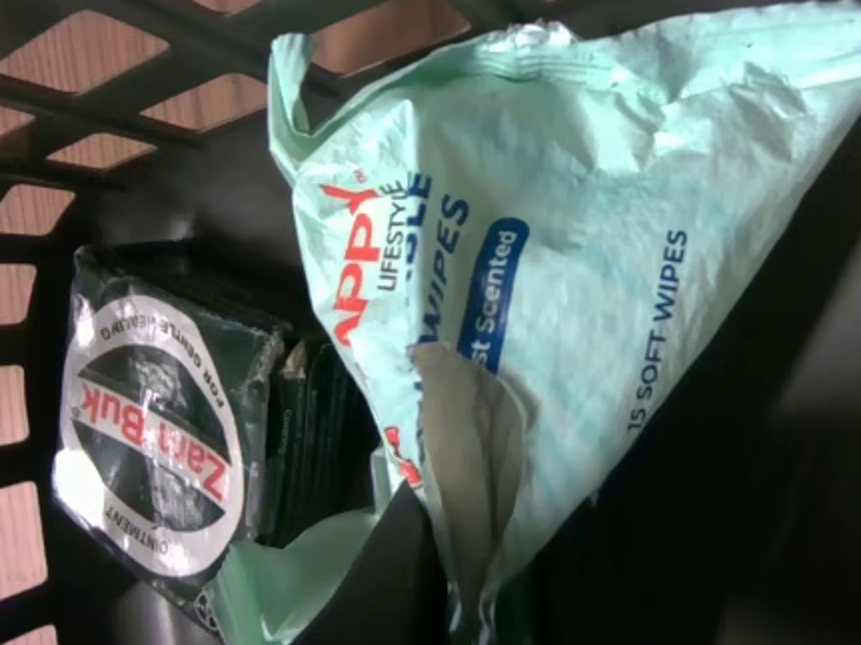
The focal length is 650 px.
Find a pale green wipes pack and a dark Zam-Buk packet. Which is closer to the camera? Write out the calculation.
Pale green wipes pack: pixel (548, 186), depth ≈ 8.1 cm
Dark Zam-Buk packet: pixel (176, 346), depth ≈ 12.1 cm
Compare the depths: 8.1 < 12.1
Closer: pale green wipes pack
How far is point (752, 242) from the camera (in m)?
0.077
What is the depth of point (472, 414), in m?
0.077
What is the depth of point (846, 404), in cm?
8.8
